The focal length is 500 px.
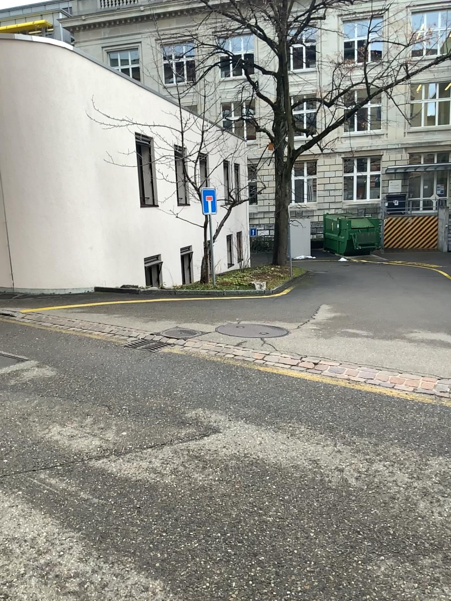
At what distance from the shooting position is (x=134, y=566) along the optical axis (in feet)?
7.22

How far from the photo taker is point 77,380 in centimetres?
447

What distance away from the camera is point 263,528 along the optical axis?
2453mm

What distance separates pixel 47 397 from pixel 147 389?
82cm

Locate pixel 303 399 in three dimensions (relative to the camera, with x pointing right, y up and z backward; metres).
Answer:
(0.64, -0.86, -4.11)

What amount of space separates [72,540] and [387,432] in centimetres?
218

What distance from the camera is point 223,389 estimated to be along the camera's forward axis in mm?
4324

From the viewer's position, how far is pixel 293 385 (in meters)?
4.43

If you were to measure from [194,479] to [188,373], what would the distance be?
1.89m

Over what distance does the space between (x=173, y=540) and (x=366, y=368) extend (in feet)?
9.78

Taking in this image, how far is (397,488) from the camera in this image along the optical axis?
280 centimetres

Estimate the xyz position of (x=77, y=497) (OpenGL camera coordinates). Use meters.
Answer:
(-0.79, -1.10, -2.70)

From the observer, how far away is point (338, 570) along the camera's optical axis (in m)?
2.19

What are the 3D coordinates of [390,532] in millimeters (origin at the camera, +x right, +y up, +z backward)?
(801, -1158, -2424)

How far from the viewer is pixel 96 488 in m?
2.79

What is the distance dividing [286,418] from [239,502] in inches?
45.7

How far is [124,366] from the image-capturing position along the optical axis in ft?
16.1
